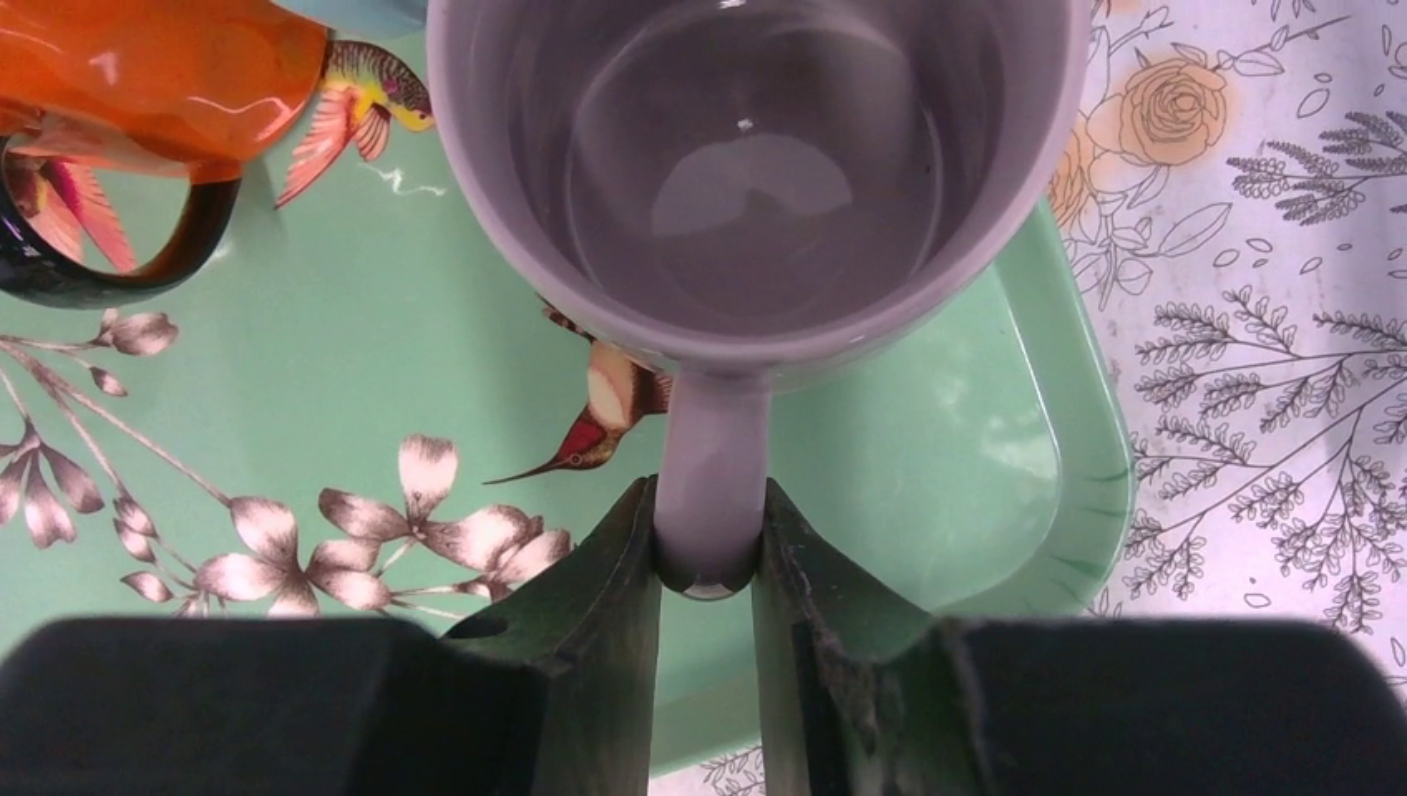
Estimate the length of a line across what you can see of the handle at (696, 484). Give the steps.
True span ≈ 1.7 cm
Opposite edges: (659, 481), (763, 490)
Span in pixels = √((763 - 659)² + (490 - 481)²) = 104 px
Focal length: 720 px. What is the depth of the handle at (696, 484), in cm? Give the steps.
Depth = focal length · true span / span in pixels = 720 · 1.7 / 104 = 11.8 cm
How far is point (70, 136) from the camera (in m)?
0.140
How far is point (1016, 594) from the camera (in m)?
0.191
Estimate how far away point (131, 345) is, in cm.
20.0
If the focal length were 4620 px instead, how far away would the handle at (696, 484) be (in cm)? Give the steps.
Depth = focal length · true span / span in pixels = 4620 · 1.7 / 104 = 75.5 cm
